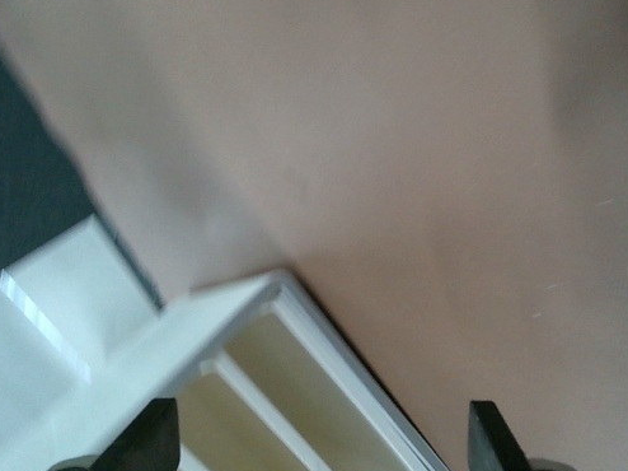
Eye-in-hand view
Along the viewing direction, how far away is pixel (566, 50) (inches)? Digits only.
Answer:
6.4
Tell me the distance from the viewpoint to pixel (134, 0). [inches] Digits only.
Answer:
13.3
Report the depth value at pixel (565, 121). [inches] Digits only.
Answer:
7.0
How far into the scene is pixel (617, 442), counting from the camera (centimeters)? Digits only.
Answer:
26.6
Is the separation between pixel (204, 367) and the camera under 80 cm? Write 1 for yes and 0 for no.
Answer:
1
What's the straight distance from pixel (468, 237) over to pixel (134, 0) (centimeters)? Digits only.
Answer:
26.9
